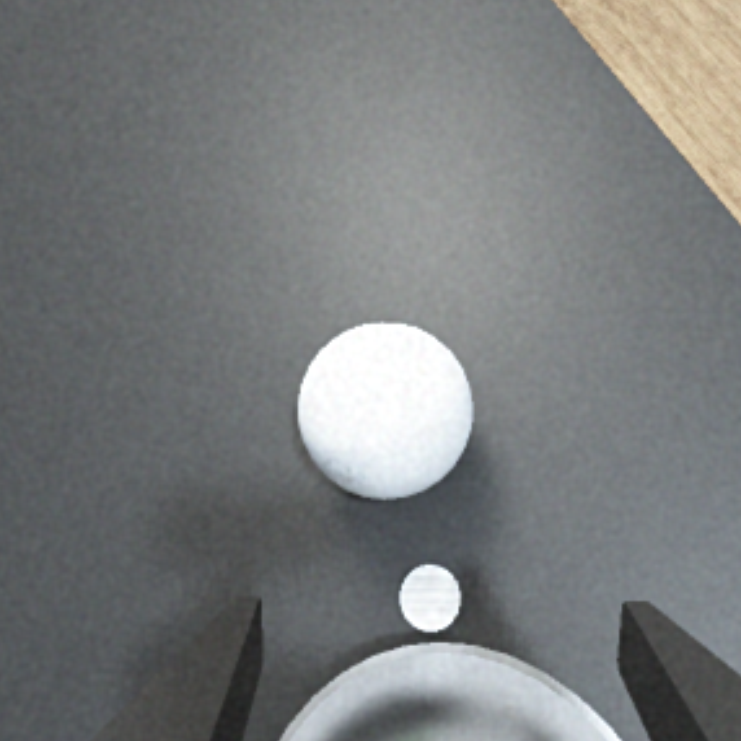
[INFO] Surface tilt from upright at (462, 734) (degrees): 70
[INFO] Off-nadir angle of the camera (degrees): 27
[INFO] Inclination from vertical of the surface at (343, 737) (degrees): 48
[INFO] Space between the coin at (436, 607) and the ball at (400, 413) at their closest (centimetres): 2.9
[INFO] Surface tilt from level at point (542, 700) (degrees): 52
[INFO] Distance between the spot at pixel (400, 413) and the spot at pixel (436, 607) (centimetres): 8.2
